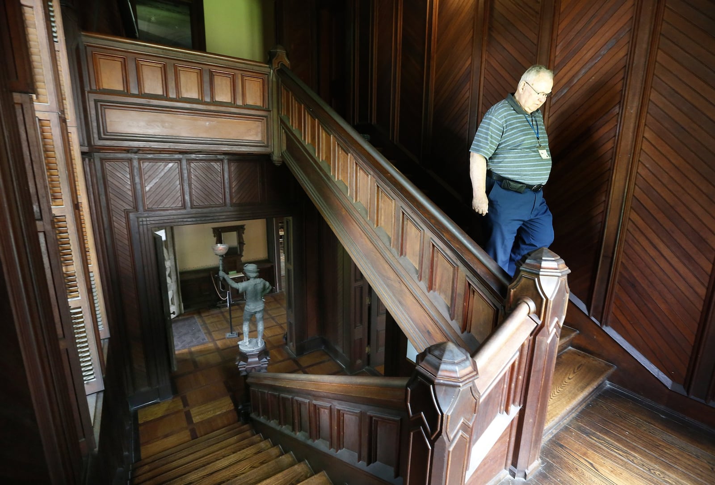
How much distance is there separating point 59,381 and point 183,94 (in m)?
2.74

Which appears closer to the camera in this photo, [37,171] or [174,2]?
[37,171]

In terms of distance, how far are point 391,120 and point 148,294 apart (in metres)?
3.36

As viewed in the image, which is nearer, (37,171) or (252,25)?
(37,171)

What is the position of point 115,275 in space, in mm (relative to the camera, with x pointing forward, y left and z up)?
(3820, 2607, -352)

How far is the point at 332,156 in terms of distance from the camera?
2.69 meters

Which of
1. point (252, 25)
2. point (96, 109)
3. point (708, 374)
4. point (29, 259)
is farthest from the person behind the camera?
point (252, 25)

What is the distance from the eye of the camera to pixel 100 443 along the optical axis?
2.11 metres

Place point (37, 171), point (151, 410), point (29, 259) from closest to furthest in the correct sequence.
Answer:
point (29, 259) < point (37, 171) < point (151, 410)

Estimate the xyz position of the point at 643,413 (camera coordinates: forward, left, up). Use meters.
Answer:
(1.85, -1.49, -0.89)

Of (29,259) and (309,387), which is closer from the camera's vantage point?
(29,259)

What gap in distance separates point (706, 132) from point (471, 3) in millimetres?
2042

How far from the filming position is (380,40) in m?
3.93

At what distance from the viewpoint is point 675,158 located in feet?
6.24

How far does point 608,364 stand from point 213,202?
4.01m

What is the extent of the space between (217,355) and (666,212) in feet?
18.4

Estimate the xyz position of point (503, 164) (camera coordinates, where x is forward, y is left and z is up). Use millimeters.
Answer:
(1839, -757, 403)

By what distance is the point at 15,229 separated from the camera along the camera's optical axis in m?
1.08

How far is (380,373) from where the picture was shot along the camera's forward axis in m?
5.02

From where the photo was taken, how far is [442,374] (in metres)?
0.91

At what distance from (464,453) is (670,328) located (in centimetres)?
172

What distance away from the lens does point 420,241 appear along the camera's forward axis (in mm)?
1909

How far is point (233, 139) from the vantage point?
3539 mm
